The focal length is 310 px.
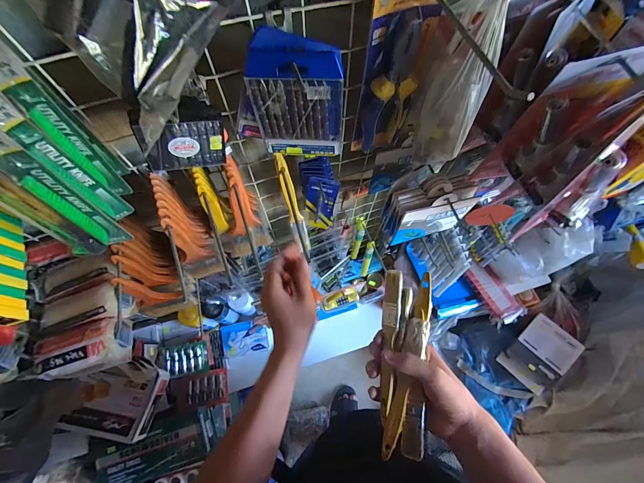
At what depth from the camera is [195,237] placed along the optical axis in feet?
1.58

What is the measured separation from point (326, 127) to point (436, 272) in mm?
719

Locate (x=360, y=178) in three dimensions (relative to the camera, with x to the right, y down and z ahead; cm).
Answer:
(7.8, -12.8, 61.8)

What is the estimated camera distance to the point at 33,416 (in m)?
0.49

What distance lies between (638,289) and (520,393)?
653mm

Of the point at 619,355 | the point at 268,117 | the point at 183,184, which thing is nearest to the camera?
the point at 268,117

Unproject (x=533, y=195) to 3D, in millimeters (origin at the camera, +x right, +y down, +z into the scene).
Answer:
(295, -64, 428)

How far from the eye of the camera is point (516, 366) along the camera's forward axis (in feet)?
3.50

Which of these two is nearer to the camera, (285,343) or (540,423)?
(285,343)

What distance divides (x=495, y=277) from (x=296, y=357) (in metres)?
0.88

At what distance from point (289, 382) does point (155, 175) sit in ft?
1.08

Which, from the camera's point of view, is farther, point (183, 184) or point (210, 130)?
point (183, 184)

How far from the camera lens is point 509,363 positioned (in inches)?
42.25

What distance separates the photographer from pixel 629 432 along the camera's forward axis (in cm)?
95.1

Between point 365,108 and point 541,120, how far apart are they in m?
0.21

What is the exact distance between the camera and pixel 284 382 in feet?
1.29

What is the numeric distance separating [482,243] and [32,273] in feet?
3.35

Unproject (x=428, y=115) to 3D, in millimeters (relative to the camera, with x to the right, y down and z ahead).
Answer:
(129, -153, 373)

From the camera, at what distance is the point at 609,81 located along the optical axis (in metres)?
0.34

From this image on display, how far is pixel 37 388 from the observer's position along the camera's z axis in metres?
0.50

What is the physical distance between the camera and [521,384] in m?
1.05

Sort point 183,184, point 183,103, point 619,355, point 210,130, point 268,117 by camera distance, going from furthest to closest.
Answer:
point 619,355 > point 183,184 > point 268,117 > point 210,130 > point 183,103
